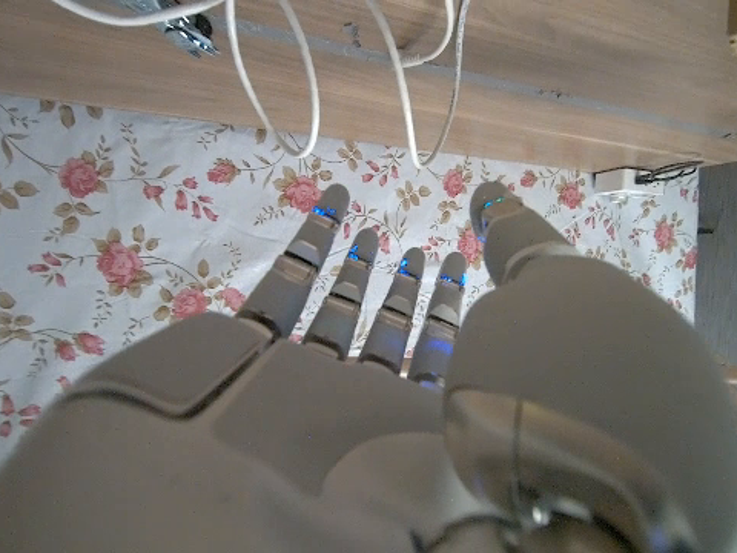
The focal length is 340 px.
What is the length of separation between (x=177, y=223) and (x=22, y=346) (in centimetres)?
25.6

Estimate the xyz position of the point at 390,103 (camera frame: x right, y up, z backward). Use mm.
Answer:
(31, 202, -439)

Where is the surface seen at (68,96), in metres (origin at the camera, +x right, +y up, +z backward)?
(-0.367, 0.205, -0.457)

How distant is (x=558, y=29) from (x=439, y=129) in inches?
9.73

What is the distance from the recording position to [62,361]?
0.526 metres

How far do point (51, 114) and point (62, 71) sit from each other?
14.5cm

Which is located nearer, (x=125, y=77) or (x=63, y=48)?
(x=63, y=48)

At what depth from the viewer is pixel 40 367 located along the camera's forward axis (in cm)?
52.0

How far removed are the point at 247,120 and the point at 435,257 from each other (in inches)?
15.01

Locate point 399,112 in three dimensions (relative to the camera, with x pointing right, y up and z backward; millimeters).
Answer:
(45, 205, -467)

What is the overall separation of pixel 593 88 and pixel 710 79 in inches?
4.39

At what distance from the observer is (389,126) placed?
52.4cm

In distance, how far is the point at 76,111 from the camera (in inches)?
19.90

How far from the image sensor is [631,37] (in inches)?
11.16

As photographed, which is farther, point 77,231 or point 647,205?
point 647,205

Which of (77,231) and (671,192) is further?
(671,192)

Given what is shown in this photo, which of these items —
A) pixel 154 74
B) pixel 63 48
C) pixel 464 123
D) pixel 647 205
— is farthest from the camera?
pixel 647 205

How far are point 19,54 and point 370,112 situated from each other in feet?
1.182

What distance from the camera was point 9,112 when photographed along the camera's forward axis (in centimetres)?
48.7

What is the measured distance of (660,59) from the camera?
1.026 ft

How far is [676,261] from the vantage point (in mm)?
849

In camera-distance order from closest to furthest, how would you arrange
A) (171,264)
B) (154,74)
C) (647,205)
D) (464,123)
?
1. (154,74)
2. (464,123)
3. (171,264)
4. (647,205)

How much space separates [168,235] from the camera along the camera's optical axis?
1.796ft
